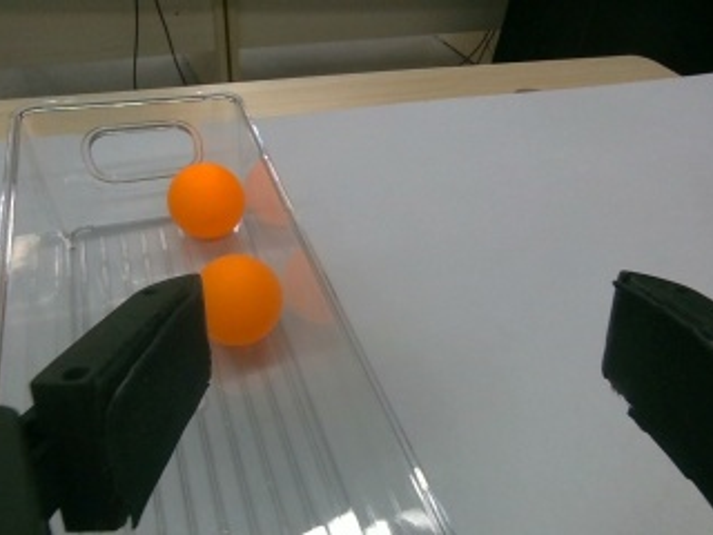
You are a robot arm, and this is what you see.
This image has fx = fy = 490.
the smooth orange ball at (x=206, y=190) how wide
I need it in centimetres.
Looks like 3.8 cm.
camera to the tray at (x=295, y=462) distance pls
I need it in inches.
I'd estimate 7.6 in.
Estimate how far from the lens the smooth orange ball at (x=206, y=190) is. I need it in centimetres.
24.6 cm.
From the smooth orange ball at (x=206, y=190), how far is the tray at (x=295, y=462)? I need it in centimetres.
That's roughly 13.9 cm.
